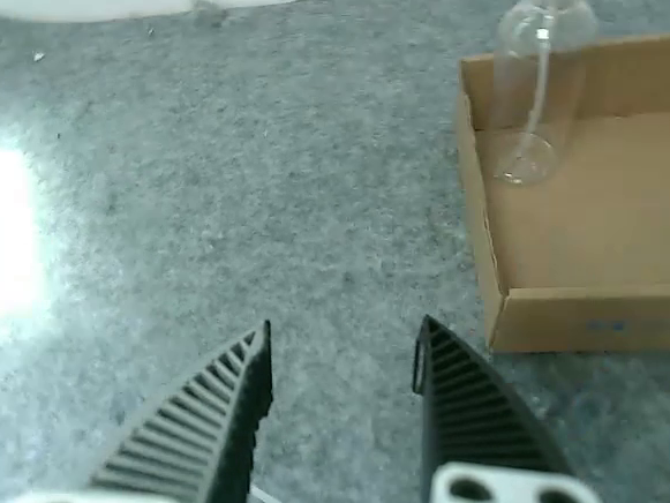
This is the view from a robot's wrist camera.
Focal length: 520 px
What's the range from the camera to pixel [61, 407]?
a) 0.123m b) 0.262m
b
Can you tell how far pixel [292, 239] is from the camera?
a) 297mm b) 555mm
a
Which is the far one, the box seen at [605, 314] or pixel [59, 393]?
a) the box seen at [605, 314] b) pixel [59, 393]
b
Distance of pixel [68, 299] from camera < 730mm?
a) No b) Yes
b
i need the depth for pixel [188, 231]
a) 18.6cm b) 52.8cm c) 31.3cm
c
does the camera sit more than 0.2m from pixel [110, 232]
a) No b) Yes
b
